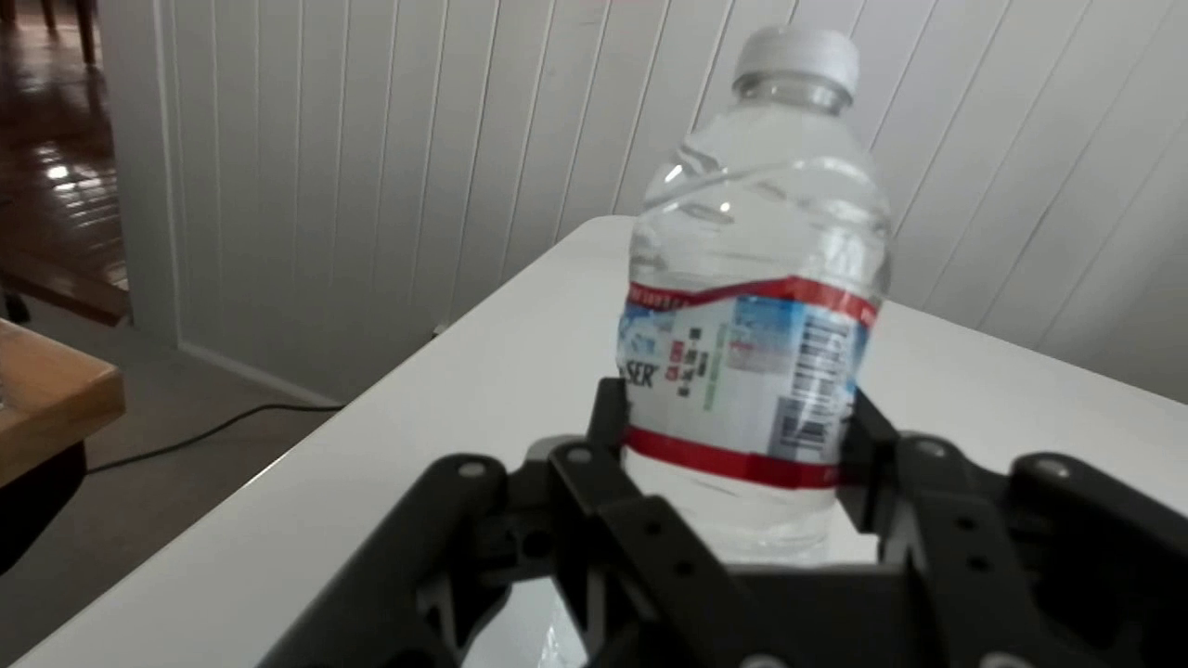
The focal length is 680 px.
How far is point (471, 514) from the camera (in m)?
0.10
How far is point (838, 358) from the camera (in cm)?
14.3
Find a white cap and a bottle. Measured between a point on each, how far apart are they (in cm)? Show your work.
White cap: pixel (781, 49), depth ≈ 15.6 cm
Bottle: pixel (761, 247), depth ≈ 14.0 cm
Difference in the image plane ≈ 4.8 cm
Depth difference = 15.6 - 14.0 = 1.6 cm
Straight-line distance = √(difference in the image plane² + depth difference²) = √(4.8² + 1.6²) = 5.1 cm
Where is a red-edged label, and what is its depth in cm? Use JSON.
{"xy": [794, 289], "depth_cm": 13.8}
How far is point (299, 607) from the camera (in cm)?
21.8
